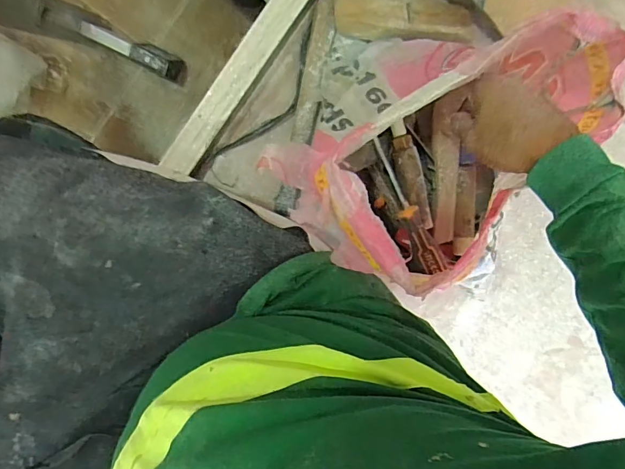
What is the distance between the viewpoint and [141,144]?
91.9 cm

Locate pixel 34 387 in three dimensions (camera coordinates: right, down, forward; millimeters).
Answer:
(-264, 146, 408)

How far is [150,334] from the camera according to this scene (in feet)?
1.326

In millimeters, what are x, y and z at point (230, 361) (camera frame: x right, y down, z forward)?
(-63, 97, 325)

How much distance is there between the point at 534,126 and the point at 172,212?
1.098 ft

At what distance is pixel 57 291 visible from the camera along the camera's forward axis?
1.285 feet

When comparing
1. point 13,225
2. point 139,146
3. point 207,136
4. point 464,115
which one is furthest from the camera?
point 139,146

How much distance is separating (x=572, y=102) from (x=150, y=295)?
1.659 feet

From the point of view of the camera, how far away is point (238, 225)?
0.424m

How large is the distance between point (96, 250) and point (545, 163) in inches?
15.54

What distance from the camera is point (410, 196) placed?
1.728ft

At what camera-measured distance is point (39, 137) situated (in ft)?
1.642

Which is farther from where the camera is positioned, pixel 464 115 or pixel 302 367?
pixel 464 115

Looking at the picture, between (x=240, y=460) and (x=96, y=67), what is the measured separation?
91.0 cm

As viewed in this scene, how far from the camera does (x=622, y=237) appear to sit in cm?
32.7

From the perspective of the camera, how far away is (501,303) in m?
0.618

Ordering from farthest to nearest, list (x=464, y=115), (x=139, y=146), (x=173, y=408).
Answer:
(x=139, y=146), (x=464, y=115), (x=173, y=408)

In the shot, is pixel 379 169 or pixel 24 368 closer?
pixel 24 368

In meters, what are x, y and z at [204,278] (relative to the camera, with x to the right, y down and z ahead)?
(-0.101, 0.042, 0.403)

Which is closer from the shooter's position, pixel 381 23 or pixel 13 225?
pixel 13 225

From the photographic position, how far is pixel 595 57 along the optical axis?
17.73 inches

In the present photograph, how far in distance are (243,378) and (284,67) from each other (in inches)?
16.40

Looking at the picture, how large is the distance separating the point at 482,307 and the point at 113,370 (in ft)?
1.594
